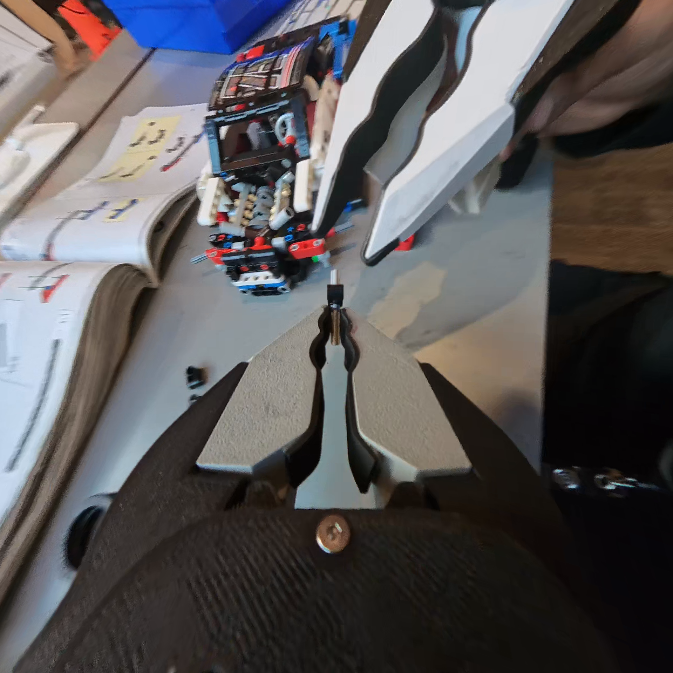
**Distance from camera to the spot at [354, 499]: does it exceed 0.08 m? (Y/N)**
Y.

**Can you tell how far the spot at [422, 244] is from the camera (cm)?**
19.6 cm or so.

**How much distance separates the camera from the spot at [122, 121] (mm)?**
It's about 381 mm away.

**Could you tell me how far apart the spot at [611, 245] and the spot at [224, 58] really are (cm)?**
I get 107.3 cm.

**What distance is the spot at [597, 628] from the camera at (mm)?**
About 43 mm from the camera.

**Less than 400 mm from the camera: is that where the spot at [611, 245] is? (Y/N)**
N.

